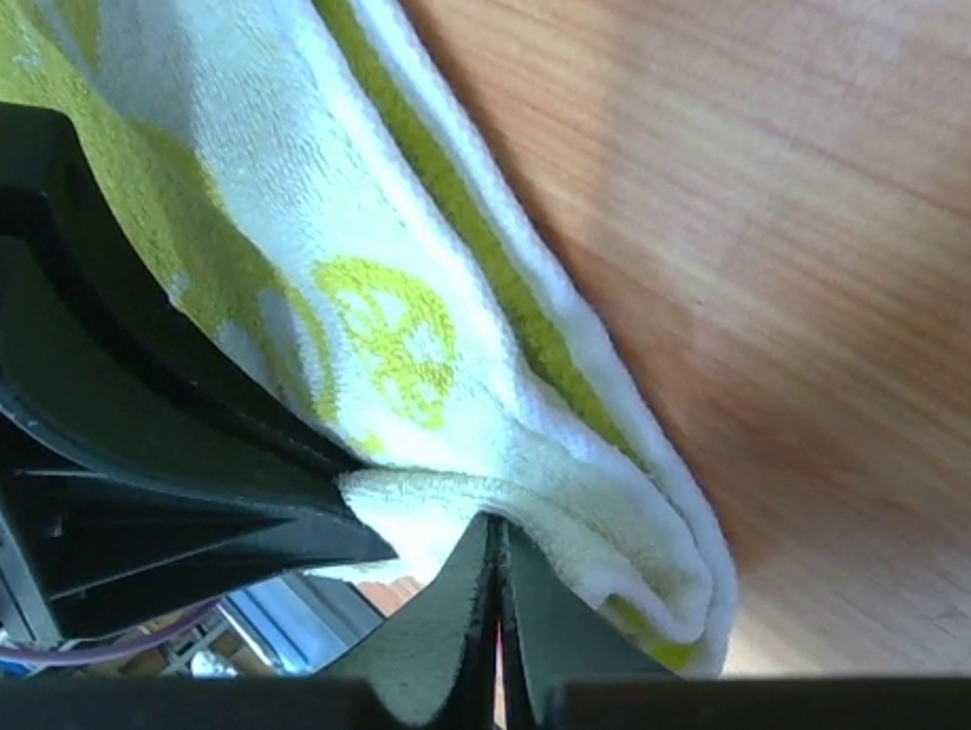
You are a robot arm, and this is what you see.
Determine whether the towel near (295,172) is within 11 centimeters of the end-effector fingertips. yes
